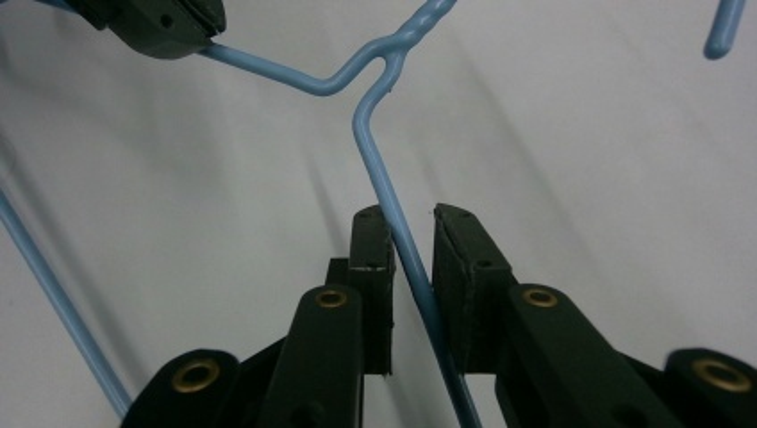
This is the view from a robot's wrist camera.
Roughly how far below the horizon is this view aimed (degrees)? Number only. 65
